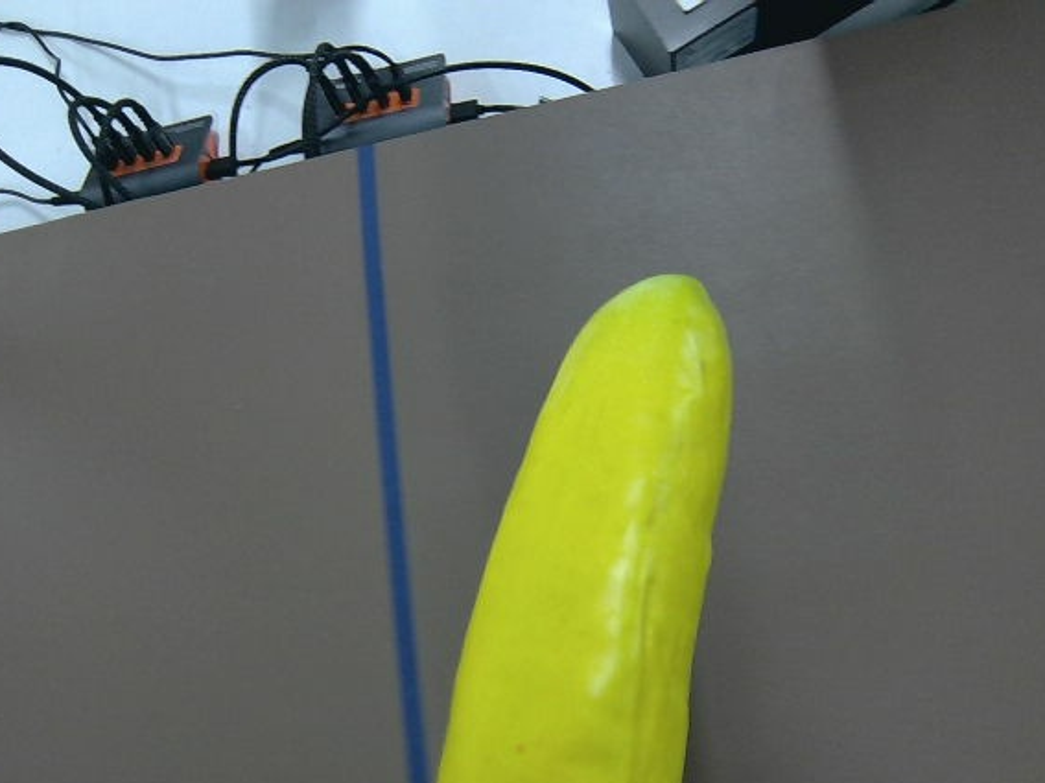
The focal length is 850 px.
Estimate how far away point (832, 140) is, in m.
0.396
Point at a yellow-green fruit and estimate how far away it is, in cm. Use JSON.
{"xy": [568, 732], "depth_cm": 12.9}
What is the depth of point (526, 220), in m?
0.428
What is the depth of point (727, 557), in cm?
37.6
